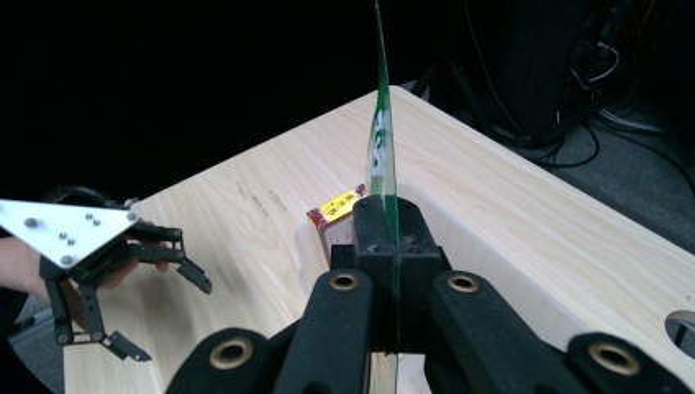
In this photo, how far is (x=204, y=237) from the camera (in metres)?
0.48

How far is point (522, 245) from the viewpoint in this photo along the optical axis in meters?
0.41

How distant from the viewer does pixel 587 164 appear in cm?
141.5

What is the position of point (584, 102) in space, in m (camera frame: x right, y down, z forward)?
(0.988, -0.393, 1.473)

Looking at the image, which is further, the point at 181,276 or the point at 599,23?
the point at 599,23

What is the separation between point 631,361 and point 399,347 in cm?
4.2

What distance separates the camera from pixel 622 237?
15.59 inches

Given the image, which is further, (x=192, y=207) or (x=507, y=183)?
(x=192, y=207)

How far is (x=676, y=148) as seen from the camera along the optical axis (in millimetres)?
1388

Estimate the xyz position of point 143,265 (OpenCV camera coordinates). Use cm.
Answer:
(-26.4, 8.8, 46.0)

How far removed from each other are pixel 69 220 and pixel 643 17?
1900 millimetres

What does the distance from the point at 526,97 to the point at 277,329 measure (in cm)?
137.7

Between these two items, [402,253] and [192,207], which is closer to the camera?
[402,253]

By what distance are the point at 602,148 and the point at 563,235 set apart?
4.455ft

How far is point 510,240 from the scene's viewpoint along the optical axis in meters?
0.41

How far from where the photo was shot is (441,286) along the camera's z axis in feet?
0.23

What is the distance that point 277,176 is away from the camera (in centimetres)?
54.5
